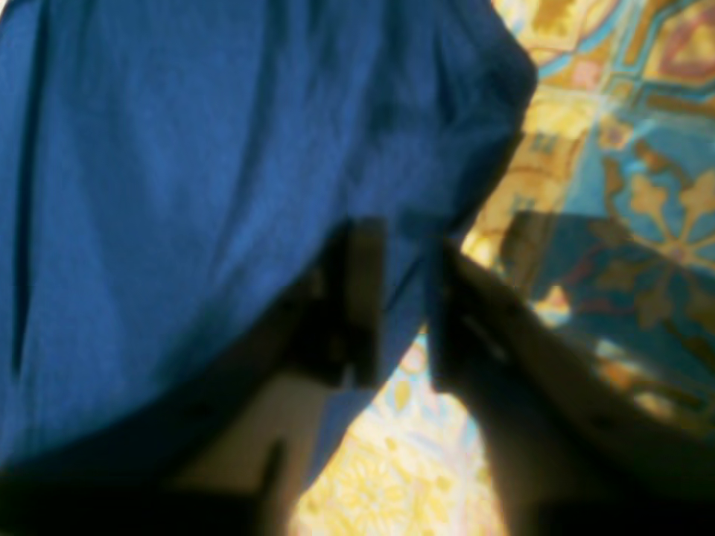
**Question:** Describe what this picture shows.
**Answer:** A piece of blue fabric lies on a colourful patterned surface, with dark, blurry gripper fingers in the foreground.

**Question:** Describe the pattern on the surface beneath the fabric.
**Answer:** Tile-like floral patchwork

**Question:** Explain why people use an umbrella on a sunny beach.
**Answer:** It gives them shade from the sun.

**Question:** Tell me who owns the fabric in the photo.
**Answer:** I can't tell who owns it from the photo.

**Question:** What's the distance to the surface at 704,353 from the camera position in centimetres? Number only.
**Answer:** 14.6

